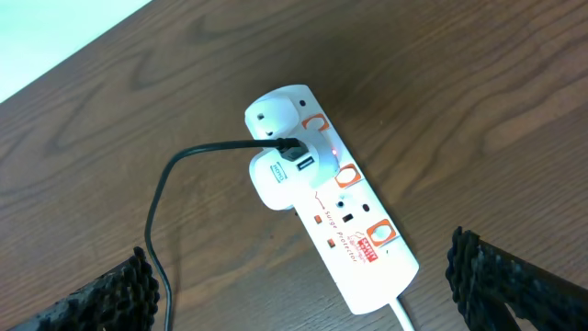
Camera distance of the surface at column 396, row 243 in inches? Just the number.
9.4
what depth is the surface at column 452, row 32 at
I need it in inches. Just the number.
11.0
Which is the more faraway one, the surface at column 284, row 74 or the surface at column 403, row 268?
surface at column 284, row 74
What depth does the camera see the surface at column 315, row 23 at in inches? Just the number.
12.3
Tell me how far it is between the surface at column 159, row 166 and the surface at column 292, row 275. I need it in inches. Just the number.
7.2
